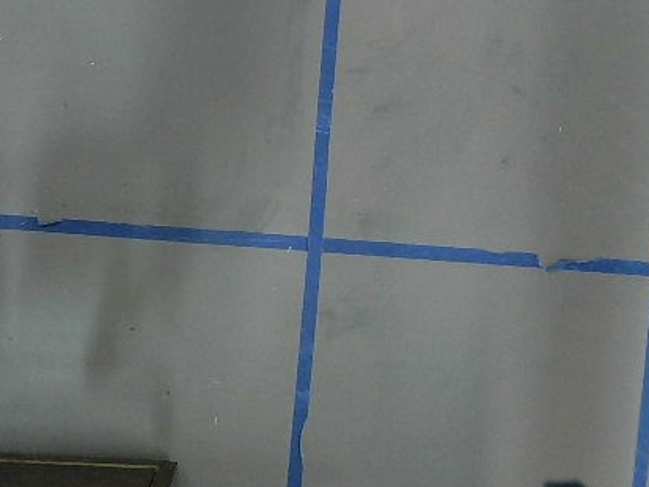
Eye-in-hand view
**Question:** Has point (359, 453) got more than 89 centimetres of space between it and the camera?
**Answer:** Nope

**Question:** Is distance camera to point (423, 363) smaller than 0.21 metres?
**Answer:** Nope

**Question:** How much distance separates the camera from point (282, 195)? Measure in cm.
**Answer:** Somewhere near 49.7 centimetres.

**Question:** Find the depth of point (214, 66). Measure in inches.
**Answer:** Roughly 19.3 inches from the viewpoint.

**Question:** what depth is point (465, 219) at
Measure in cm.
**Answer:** Depth: 51.0 centimetres.

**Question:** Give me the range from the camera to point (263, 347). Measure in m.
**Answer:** Around 0.499 metres.

